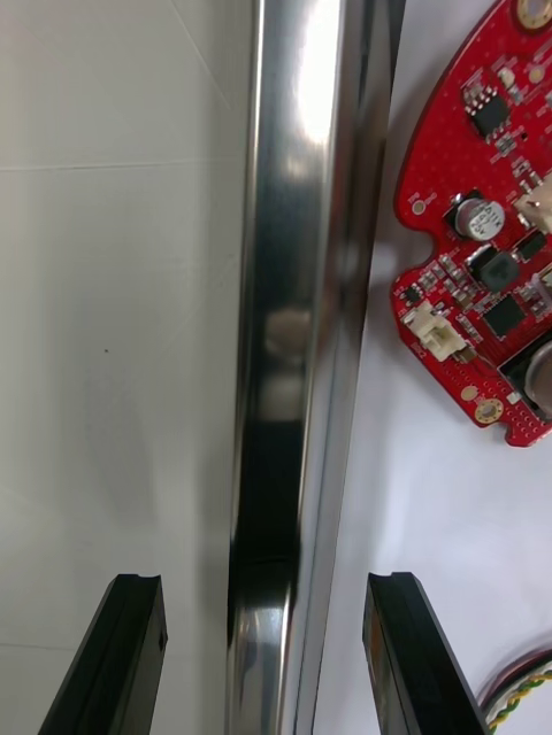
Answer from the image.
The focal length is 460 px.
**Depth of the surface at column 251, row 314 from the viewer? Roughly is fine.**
6 centimetres

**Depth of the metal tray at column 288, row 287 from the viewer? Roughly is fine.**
6 centimetres

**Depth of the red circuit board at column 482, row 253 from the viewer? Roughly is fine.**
8 centimetres

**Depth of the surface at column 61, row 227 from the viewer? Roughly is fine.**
9 centimetres

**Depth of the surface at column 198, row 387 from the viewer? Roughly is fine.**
10 centimetres

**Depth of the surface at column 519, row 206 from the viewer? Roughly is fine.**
7 centimetres

